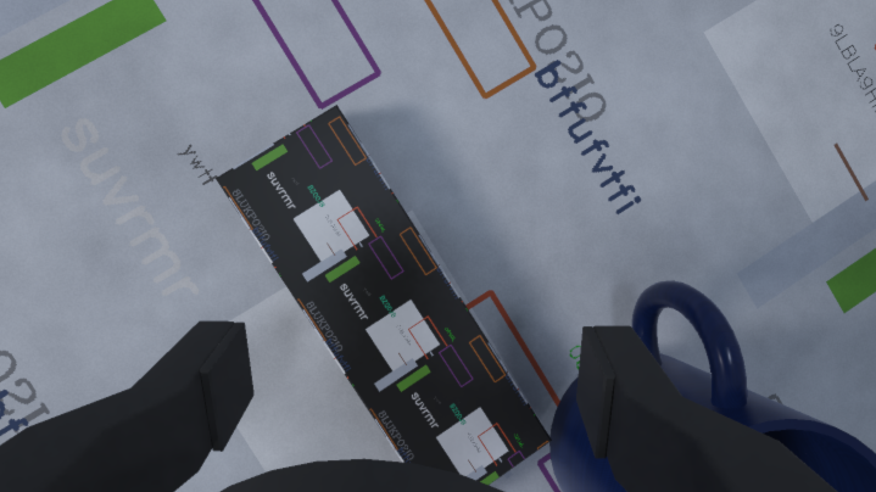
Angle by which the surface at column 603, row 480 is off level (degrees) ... 90
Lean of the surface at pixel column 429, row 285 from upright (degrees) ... 90
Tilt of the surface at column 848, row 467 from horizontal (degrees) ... 90
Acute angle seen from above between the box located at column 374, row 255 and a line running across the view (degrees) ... 57
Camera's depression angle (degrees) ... 83
